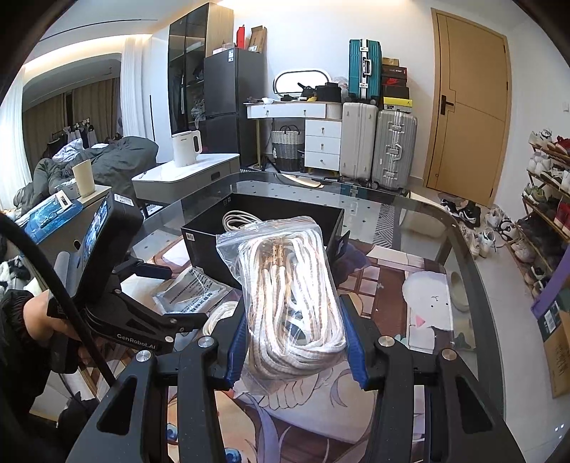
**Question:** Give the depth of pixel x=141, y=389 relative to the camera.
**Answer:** about 4.5 cm

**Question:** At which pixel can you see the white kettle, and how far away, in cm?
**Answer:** x=186, y=147, 115.3 cm

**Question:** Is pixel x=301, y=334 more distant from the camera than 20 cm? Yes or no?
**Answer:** no

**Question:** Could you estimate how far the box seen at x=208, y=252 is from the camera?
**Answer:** about 23.8 cm

